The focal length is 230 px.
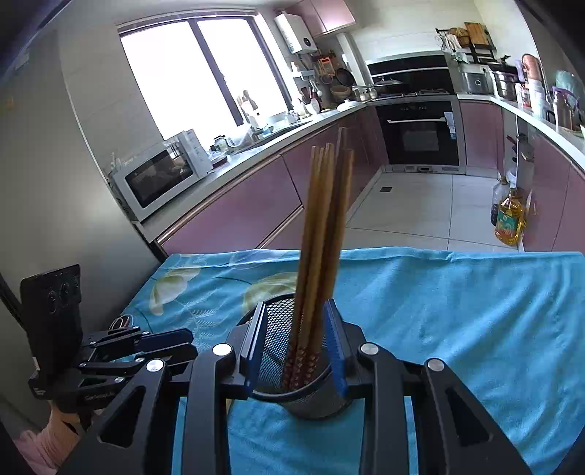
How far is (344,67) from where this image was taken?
1.933 meters

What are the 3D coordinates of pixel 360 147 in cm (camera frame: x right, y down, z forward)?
(59.6, -94.3, 178.5)

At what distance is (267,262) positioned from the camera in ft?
1.230

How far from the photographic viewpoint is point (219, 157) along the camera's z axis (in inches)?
46.24

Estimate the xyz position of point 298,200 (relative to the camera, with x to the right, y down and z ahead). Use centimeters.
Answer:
(2.9, -28.8, 121.0)

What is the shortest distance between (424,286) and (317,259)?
6.78 inches

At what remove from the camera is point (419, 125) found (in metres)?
1.595

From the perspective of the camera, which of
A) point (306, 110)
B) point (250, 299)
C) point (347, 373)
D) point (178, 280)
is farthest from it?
point (306, 110)

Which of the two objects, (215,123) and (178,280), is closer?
(178,280)

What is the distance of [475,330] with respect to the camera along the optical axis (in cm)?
16.3

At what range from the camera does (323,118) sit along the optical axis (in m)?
1.336

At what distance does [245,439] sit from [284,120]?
2.088m

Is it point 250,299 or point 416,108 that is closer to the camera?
point 250,299

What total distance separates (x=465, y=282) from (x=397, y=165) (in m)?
2.232

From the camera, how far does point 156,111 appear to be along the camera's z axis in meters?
1.044

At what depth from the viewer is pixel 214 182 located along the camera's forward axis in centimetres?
82.0

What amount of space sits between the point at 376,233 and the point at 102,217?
1523 mm

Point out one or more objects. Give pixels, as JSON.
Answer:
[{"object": "mesh cup", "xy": [310, 405]}]
